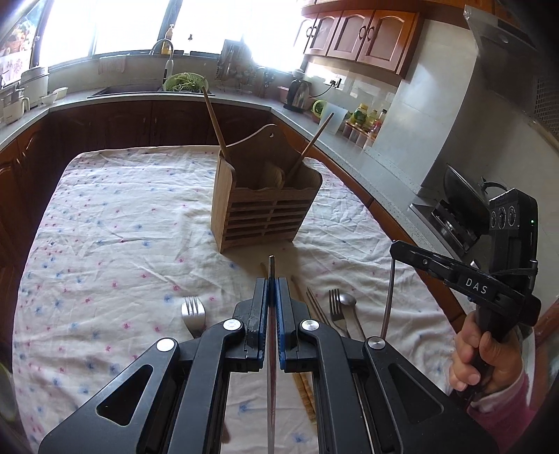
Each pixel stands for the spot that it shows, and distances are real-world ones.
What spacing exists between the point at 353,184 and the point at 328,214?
275 mm

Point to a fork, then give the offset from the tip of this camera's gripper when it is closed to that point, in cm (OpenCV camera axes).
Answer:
(193, 313), offset (-9.0, 6.5, 10.2)

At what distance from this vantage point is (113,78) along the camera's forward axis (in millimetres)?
983

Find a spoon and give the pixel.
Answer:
(349, 304)

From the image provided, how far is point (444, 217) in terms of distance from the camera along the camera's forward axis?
0.58 meters

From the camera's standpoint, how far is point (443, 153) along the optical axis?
622 mm

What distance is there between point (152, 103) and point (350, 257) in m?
1.20

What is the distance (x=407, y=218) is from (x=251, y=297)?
0.49m

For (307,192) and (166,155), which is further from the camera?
(166,155)

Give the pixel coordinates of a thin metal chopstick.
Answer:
[271,349]

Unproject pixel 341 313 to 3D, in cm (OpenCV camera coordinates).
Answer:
(11.2, 13.0, 30.1)

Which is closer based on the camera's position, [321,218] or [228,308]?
[228,308]

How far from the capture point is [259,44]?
4.504ft

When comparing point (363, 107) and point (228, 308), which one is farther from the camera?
point (363, 107)

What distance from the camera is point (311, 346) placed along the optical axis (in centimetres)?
7.1

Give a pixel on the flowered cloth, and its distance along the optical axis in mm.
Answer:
[115,224], 297 mm

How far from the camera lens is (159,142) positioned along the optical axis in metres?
1.09

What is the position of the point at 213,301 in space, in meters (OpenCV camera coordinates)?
(-0.072, 0.093, 0.263)

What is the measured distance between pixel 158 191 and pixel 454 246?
83.9cm

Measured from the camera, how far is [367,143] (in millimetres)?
984

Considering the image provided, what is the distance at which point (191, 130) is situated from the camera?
1118mm
